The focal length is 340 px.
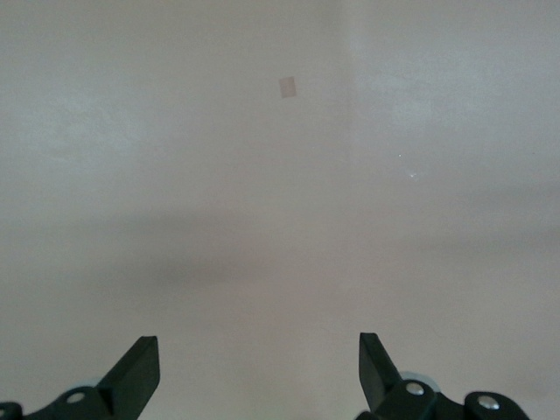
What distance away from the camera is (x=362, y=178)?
1.827 ft

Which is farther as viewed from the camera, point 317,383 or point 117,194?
point 317,383

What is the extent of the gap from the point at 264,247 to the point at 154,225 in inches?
7.57

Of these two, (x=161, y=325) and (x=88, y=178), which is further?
(x=161, y=325)

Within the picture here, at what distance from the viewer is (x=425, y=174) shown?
1.817ft

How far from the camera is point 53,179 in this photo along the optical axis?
0.567 m

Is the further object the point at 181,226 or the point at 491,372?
the point at 491,372

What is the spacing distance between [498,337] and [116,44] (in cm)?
81.5

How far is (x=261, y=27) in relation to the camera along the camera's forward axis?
1.694 ft

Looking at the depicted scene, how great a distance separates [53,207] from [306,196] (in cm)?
43.3

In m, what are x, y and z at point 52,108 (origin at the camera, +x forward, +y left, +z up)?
(0.545, 0.374, 0.171)

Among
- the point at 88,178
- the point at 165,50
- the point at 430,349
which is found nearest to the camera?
the point at 165,50

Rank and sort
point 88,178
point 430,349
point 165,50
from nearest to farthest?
point 165,50 → point 88,178 → point 430,349

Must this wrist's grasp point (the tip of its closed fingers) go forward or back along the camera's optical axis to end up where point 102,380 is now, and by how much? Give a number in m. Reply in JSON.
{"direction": "back", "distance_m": 0.048}

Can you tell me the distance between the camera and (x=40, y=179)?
1.861 ft

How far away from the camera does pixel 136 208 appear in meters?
0.574

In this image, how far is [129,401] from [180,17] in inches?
21.59

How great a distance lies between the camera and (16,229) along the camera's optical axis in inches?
23.00

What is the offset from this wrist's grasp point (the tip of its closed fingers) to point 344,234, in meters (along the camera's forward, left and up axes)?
(0.411, -0.115, 0.026)

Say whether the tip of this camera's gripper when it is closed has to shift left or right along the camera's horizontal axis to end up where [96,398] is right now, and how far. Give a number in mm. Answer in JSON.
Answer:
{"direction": "left", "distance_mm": 47}

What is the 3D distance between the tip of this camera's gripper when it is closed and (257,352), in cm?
49.6

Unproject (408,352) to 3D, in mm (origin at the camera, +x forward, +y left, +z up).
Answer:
(615, -229, -252)

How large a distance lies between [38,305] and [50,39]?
1.492 feet

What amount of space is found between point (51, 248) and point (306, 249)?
0.447 meters

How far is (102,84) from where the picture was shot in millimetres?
536

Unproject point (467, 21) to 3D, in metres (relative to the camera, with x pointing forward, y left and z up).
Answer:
(0.509, -0.280, 0.292)

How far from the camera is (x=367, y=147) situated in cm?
54.7
